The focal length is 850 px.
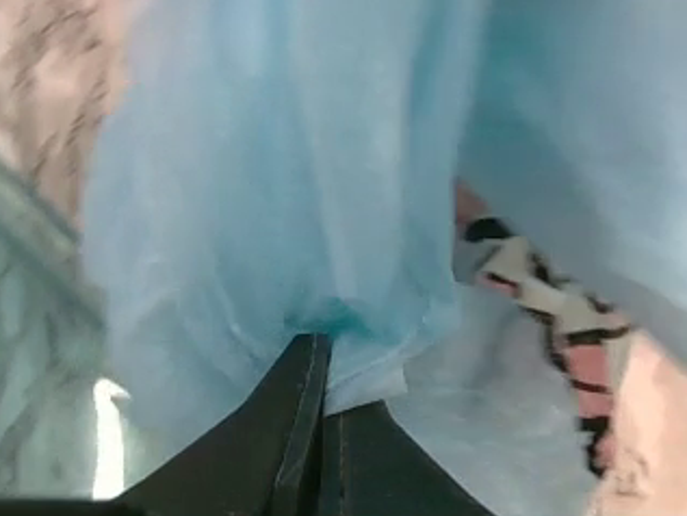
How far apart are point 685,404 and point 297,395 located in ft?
0.903

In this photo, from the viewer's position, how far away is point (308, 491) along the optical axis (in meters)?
0.083

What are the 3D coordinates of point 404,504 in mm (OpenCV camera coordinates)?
(6, 23, 79)

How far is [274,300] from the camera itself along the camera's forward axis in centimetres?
13.2

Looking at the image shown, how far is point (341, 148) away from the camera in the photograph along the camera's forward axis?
0.389 ft

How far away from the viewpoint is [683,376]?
0.343 meters

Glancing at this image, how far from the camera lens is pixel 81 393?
31.2cm

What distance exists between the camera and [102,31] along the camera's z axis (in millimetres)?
315

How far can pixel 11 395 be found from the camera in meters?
0.309

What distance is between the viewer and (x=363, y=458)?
0.092 meters

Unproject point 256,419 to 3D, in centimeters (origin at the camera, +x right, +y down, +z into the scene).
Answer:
(-1.1, 2.0, 10.4)

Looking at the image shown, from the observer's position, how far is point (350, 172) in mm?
119

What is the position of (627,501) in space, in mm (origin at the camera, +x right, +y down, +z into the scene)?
(115, 98, 339)
